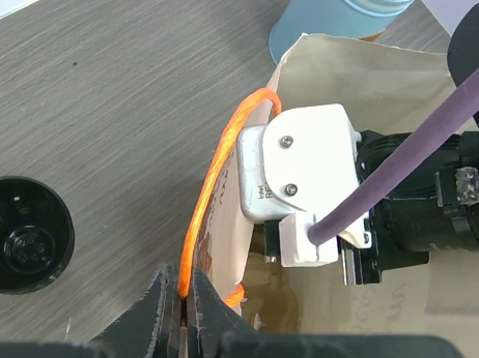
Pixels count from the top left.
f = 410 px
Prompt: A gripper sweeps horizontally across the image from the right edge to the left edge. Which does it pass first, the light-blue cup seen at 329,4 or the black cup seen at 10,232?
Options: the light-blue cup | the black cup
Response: the light-blue cup

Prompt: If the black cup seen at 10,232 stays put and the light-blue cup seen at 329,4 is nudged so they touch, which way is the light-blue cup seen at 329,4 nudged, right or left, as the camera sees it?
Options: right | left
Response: left

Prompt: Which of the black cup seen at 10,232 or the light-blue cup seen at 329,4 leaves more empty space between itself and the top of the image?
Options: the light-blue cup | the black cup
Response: the black cup

